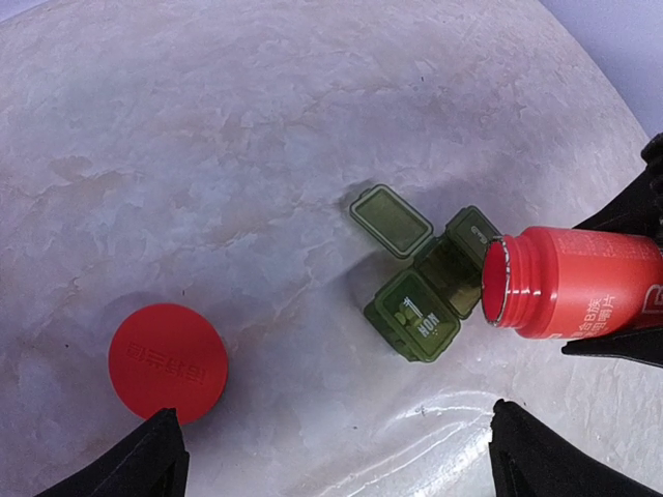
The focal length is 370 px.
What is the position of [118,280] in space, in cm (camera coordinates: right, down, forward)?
(-10.3, 1.5, 15.5)

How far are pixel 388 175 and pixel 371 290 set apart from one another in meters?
0.073

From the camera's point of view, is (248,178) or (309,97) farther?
(309,97)

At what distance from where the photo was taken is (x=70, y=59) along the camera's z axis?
0.610ft

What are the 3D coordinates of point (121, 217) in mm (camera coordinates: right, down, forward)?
(-107, -16, 165)

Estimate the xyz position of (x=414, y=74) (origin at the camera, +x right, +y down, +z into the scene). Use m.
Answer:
(0.064, -0.137, 0.260)

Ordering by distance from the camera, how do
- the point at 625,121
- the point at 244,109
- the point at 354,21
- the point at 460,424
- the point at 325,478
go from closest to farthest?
the point at 325,478, the point at 460,424, the point at 244,109, the point at 354,21, the point at 625,121

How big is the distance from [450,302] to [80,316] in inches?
7.05

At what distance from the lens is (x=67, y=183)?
16.1cm

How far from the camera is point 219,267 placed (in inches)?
6.74

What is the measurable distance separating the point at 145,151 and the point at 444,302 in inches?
6.97

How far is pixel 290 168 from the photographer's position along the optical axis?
20.0cm

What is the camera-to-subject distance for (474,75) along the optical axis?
28.5cm

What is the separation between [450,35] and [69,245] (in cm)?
35.2

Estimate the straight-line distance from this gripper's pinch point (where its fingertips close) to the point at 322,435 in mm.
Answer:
73

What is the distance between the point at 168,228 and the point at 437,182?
0.533 feet

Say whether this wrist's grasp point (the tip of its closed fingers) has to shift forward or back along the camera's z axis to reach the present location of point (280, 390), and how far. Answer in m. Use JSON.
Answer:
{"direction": "forward", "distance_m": 0.065}

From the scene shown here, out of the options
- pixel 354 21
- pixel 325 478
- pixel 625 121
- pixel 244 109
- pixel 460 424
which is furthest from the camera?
pixel 625 121

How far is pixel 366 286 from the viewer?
18.8 cm

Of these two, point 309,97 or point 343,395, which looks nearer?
point 343,395

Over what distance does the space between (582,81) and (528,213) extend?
0.977 ft

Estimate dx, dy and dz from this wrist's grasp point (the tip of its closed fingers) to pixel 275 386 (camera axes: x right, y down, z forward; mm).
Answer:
(-28, 13, 65)

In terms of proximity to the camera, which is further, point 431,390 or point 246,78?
point 246,78

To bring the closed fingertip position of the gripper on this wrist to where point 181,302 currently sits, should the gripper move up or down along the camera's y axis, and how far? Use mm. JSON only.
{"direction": "up", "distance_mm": 26}

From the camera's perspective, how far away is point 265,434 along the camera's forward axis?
0.493ft

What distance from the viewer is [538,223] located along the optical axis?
241mm

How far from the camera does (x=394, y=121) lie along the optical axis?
0.768ft
